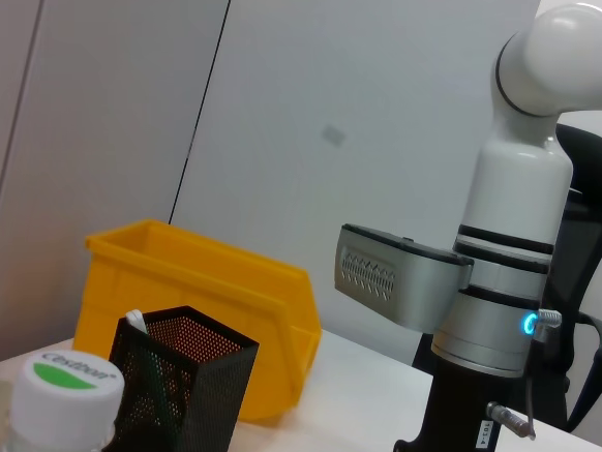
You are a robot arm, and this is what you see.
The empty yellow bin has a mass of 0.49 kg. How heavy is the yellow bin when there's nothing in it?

0.49 kg

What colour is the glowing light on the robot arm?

Blue

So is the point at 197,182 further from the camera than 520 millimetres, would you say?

Yes

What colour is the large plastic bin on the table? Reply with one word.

Yellow

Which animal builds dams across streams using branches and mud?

The beaver

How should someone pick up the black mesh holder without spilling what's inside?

Keep it upright and lift gently

